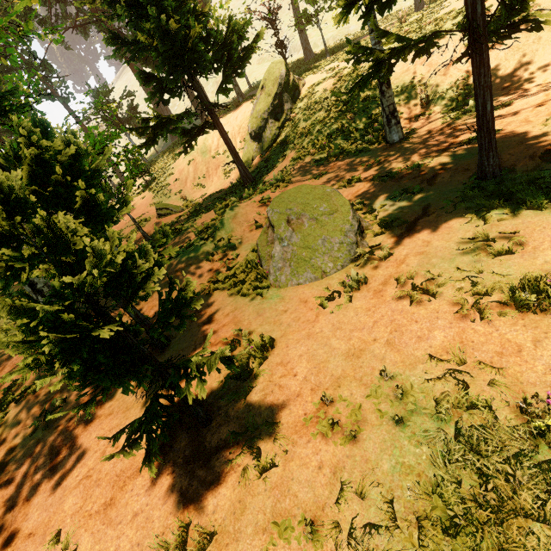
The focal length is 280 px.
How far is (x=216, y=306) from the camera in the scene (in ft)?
21.9

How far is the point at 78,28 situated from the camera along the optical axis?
104ft

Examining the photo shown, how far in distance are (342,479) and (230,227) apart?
8067mm

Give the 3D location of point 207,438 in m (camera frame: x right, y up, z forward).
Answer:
(-0.93, -2.22, 3.76)

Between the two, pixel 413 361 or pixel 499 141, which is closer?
pixel 413 361

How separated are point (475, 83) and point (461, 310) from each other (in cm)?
449

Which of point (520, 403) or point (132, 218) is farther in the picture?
point (132, 218)

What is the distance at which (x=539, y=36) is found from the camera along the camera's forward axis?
34.4ft

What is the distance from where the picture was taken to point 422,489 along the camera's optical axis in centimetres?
238

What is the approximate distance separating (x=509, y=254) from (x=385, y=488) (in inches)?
146

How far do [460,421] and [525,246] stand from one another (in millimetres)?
3009

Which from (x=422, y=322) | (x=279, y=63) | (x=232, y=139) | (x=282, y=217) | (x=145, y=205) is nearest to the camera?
(x=422, y=322)

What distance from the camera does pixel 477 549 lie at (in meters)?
2.00

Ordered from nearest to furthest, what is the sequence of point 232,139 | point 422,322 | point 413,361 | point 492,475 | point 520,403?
point 492,475, point 520,403, point 413,361, point 422,322, point 232,139

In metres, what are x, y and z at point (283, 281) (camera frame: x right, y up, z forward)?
(0.18, -0.12, 6.13)

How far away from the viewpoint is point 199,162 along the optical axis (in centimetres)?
2269

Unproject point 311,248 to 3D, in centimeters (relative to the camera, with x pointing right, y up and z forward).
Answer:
(79, 60, 608)

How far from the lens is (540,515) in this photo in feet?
6.48

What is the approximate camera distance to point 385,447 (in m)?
2.77

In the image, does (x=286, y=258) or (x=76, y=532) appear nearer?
(x=76, y=532)

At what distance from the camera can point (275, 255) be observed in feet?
21.2

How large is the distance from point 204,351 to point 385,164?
9.06 meters

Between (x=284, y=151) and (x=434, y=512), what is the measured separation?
658 inches
